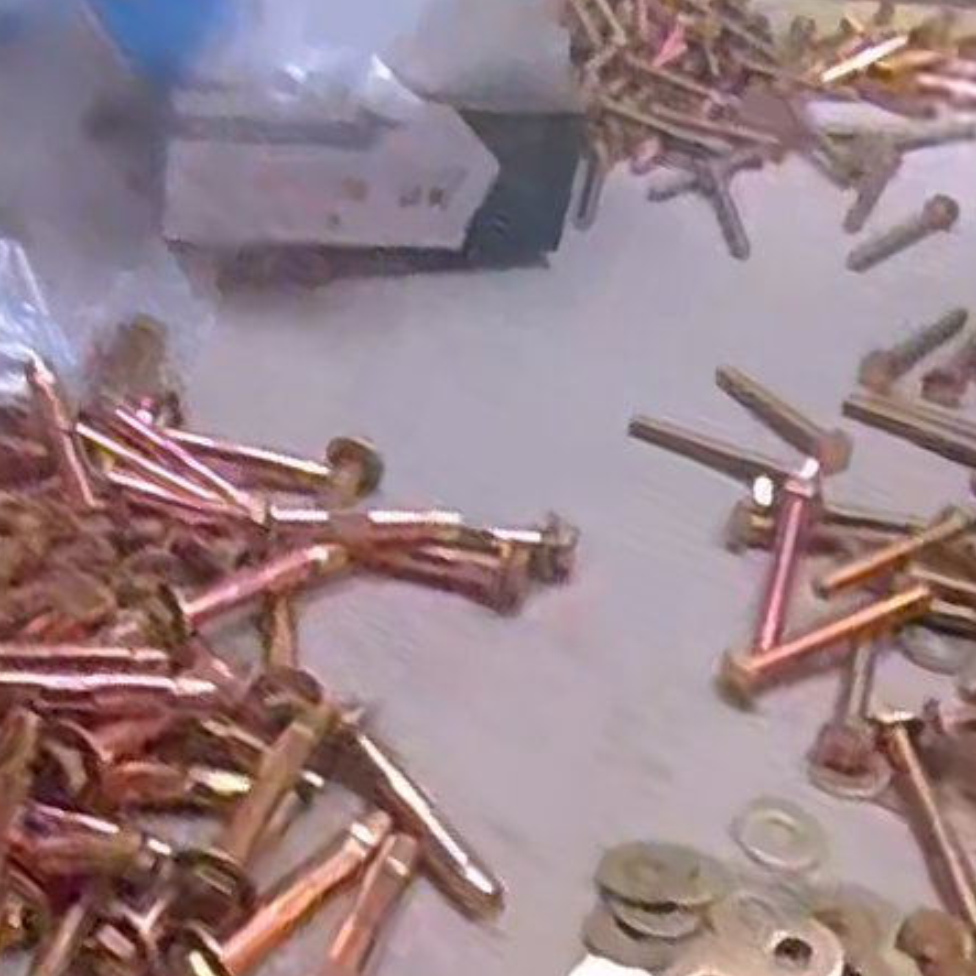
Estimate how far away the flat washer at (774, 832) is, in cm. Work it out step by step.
Edge pixels: (732, 837), (828, 837)
True size ≈ 2.3 cm
Size in the image = 828 − 732 = 96 px
Focal length ≈ 1460 px
Distance = focal length × true size / size in the image = 1460 × 2.3 / 96 = 35.0 cm
